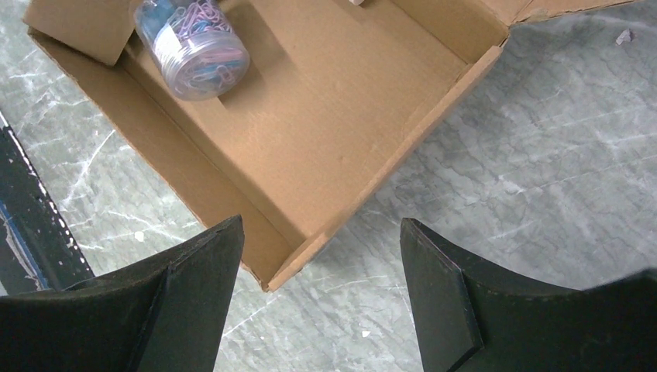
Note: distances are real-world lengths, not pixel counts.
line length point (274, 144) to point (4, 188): 31.8 centimetres.
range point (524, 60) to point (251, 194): 21.0 centimetres.
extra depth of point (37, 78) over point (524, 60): 11.7 centimetres.
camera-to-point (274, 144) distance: 25.6 centimetres.
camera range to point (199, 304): 10.2 centimetres.
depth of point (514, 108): 21.0 centimetres.
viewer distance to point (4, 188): 35.0 centimetres.
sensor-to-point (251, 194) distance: 26.5 centimetres.
